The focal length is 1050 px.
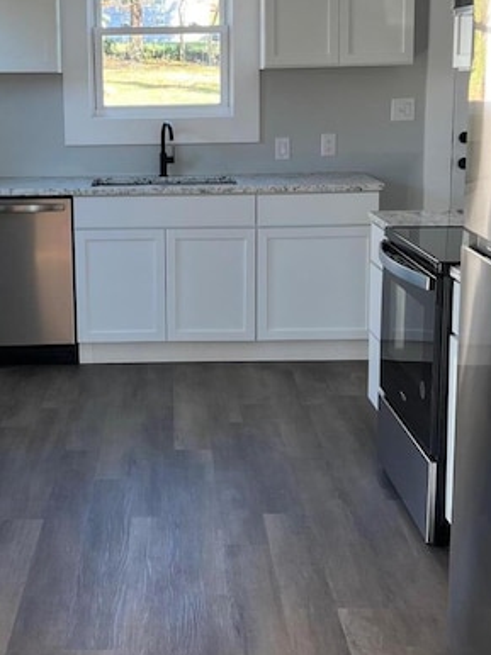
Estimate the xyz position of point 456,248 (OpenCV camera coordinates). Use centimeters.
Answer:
(64, -24, 325)

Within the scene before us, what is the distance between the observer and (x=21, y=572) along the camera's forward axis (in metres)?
3.08

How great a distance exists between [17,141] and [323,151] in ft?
5.40

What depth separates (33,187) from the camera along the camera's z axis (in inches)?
200

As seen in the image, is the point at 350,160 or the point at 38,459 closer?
the point at 38,459

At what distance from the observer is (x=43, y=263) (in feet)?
16.6

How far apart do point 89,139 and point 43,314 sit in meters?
1.02

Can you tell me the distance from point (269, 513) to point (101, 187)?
2165 mm

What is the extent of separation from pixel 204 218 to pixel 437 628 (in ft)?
8.83

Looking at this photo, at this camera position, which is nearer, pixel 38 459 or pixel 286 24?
pixel 38 459

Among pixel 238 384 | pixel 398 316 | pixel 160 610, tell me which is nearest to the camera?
pixel 160 610

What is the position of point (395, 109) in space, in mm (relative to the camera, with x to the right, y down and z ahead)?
(791, -1164, 5588)

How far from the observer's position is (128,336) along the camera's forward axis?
520 centimetres

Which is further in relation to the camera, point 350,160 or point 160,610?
point 350,160

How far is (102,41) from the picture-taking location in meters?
5.38

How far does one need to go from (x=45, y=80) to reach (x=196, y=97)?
811 mm

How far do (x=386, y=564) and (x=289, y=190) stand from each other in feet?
7.63

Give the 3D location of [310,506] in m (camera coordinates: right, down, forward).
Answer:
(0.21, 0.60, 3.59)

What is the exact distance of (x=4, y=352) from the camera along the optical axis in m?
5.19

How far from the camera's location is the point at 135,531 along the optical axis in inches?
132

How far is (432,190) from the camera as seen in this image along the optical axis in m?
5.67

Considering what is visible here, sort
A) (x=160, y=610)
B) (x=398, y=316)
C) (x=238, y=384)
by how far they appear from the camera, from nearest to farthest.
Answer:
1. (x=160, y=610)
2. (x=398, y=316)
3. (x=238, y=384)

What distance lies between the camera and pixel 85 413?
14.9 ft
